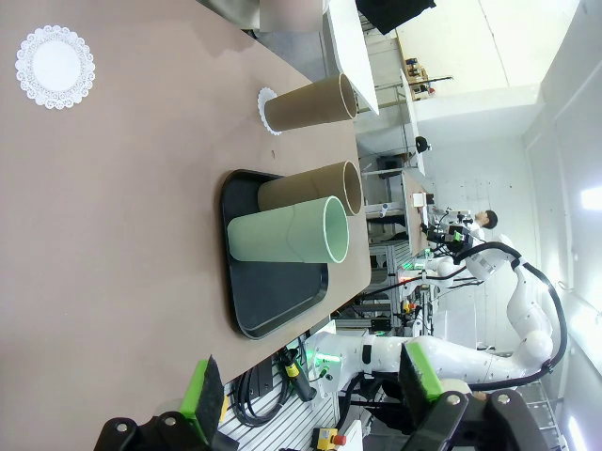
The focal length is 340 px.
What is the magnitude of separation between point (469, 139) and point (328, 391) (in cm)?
461.0

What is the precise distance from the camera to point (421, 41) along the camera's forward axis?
4.37 m

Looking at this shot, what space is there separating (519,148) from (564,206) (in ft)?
6.06

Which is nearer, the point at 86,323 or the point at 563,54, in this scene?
the point at 86,323

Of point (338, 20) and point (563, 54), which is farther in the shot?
point (563, 54)

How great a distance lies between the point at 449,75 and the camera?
4.24 metres

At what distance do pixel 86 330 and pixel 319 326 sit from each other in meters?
0.84

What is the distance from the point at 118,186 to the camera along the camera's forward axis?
0.33 m

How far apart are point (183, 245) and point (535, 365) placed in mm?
914

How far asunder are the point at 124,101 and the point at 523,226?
218.39 inches

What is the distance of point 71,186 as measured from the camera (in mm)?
275

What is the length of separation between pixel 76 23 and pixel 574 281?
4003 millimetres

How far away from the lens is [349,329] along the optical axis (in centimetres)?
247.2

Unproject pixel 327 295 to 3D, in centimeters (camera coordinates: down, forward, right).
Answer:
(15.8, 78.9, 6.2)

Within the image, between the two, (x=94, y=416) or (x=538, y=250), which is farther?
(x=538, y=250)

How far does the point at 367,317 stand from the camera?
2.75 metres

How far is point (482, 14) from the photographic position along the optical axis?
3925 mm

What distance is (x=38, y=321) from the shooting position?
0.23 m

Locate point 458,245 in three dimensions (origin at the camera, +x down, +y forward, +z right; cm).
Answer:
(5.6, 102.6, 50.9)

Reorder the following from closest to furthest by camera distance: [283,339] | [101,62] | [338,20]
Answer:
1. [101,62]
2. [283,339]
3. [338,20]

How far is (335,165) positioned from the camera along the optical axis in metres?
0.50

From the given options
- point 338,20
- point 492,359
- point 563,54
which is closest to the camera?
point 492,359

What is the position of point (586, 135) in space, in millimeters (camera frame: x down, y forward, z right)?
(-817, 2158, 2511)
